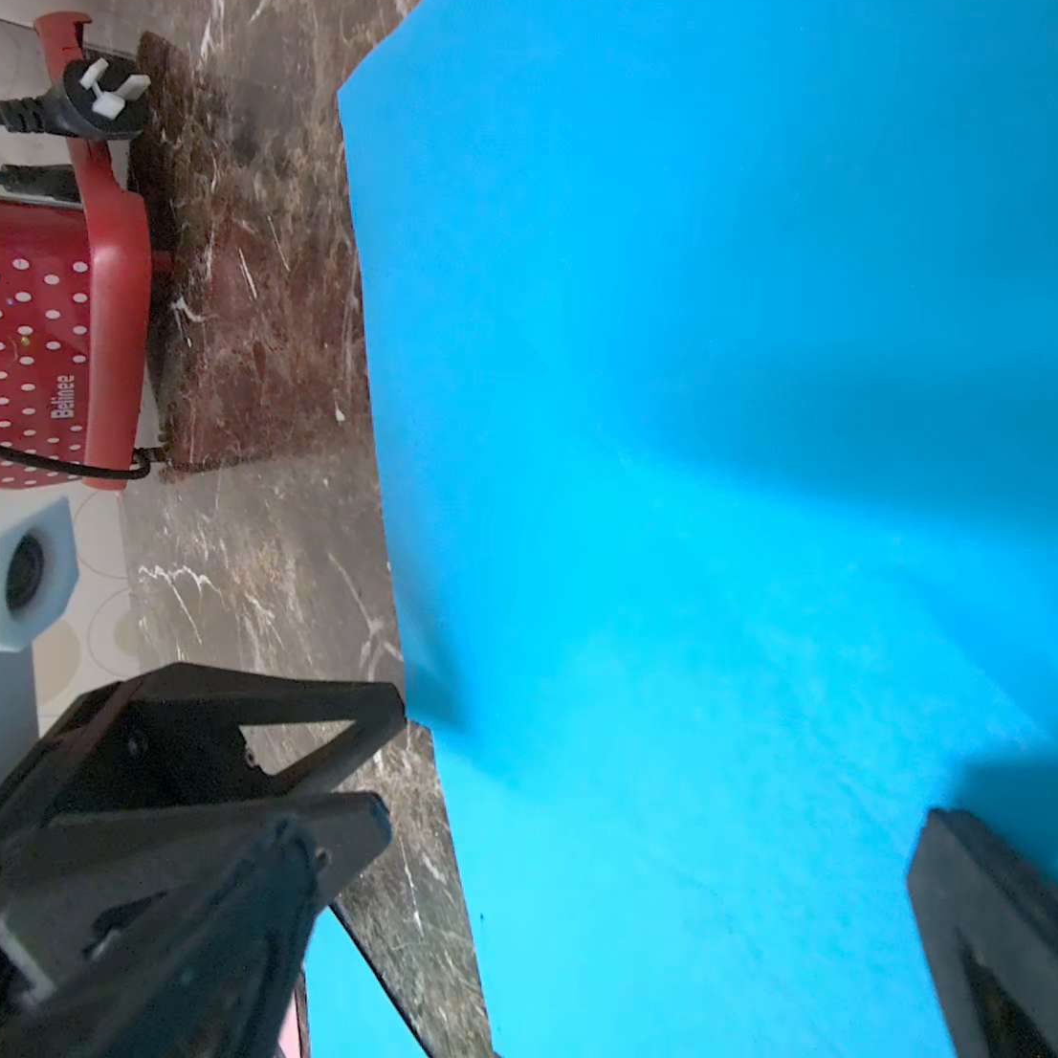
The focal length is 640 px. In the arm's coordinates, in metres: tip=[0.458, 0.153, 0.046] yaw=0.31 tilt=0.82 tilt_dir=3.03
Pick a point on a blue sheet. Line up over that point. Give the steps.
Blue sheet: at (761, 601)
Spot straight below the gripper: (745, 752)
Offset right in the image ≈ 0.003 m
Offset up in the image ≈ 0.028 m
Image right, in the arm's axes = (cos(yaw), sin(yaw)) = (cos(0.31), sin(0.31)) = (0.952, 0.305)
Image up, in the arm's axes = (-sin(yaw), cos(yaw)) = (-0.305, 0.952)
Move = offset right × image right + offset up × image up = 0.003 × (0.952, 0.305) + 0.028 × (-0.305, 0.952) = (-0.006, 0.028) m
Goal = tip + move = (0.458, 0.153) + (-0.006, 0.028) = (0.452, 0.181) m
Distance to move = √((-0.006)² + 0.028²) = 0.029 m
Lined up before moving (within 0.02 m)? 0.029 ≥ 0.02, so no
